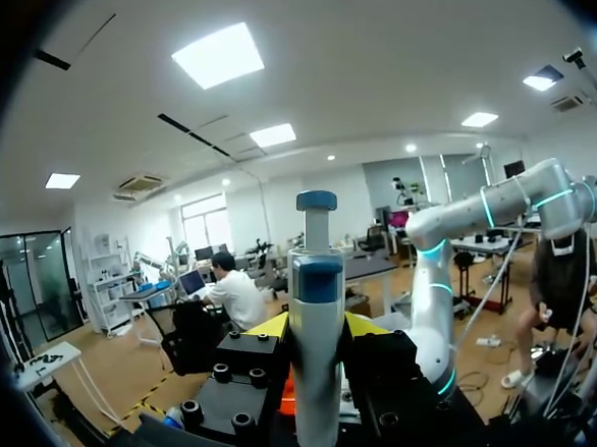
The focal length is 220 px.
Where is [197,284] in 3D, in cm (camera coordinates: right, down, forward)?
(-110.1, 64.1, 208.5)

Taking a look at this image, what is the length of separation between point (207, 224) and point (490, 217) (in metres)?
6.175

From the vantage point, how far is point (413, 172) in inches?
201.50

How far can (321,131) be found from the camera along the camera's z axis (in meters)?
3.224

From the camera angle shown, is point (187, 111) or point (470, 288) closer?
point (187, 111)

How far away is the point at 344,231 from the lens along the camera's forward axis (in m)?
5.295

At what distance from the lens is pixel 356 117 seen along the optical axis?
9.217 ft

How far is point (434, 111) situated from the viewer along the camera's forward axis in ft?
8.322

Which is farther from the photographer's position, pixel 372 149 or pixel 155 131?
pixel 372 149

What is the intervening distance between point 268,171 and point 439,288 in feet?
14.979

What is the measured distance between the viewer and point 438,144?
3.953 metres

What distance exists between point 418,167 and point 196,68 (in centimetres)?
560.7

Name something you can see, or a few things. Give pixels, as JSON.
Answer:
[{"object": "pipette", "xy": [317, 365]}]

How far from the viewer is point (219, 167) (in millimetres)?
3857

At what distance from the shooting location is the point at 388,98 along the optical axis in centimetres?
226.2

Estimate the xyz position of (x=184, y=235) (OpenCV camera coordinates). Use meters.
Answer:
(-3.385, 0.327, 5.805)

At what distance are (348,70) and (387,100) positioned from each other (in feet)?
3.010

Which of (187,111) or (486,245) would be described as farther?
(187,111)
